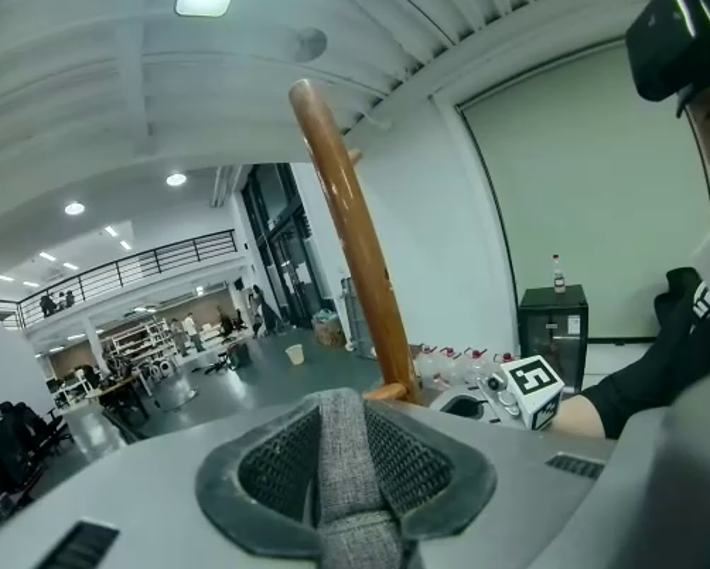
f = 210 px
Input: Is it point (456,112) or point (253,327) that's closer to the camera?
Output: Point (456,112) is in front.
Input: What is the depth value of point (327,355) in m?
Output: Roughly 3.14m from the viewpoint.
Input: Is point (190,409) or is point (269,292) the farther one from the camera?
Output: That would be point (269,292).
Input: distance from camera to point (518,371) in m?
Output: 0.24m from the camera.
Input: distance camera point (152,288)
Use m.
Output: Estimated at 4.40m.
